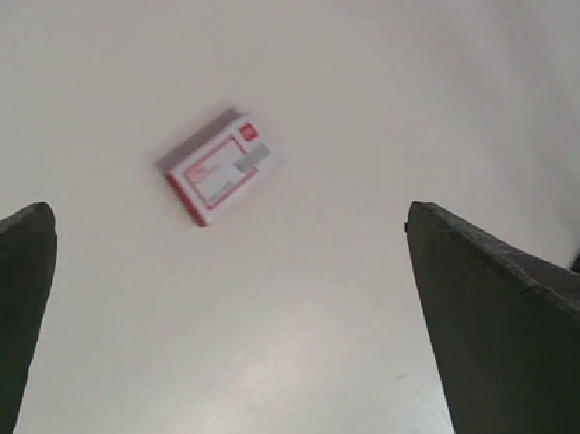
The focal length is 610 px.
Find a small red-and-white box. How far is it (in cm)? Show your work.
Position in the image: (228, 159)
Opposite edges: (198, 136), (244, 195)
Size in pixels = sqrt((244 - 198)^2 + (195 - 136)^2) = 75 px
Physical size: about 4.6 cm
Distance = focal length * physical size / size in pixels = 610 * 4.6 / 75 = 37.4 cm
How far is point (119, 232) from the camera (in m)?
0.330
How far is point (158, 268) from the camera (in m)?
0.337
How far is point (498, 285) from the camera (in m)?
0.099
